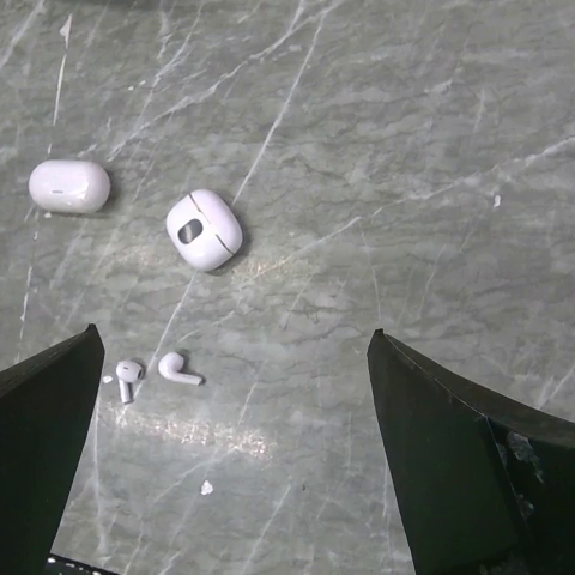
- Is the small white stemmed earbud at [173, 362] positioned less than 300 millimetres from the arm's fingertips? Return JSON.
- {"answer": true}
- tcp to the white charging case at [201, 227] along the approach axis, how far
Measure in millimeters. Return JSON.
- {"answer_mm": 150}
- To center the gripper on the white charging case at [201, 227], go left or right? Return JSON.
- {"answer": "left"}
